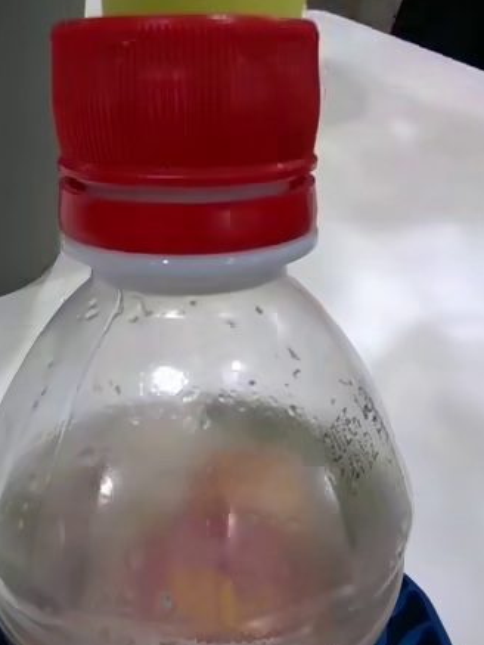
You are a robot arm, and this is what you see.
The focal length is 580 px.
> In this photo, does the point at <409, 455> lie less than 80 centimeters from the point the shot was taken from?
Yes.
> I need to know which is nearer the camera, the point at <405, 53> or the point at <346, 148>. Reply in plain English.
I'd say the point at <346, 148>.
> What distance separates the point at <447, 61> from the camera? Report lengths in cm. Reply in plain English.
Approximately 90.1 centimeters.
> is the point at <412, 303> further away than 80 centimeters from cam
No.
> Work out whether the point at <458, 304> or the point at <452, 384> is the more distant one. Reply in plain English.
I'd go with the point at <458, 304>.
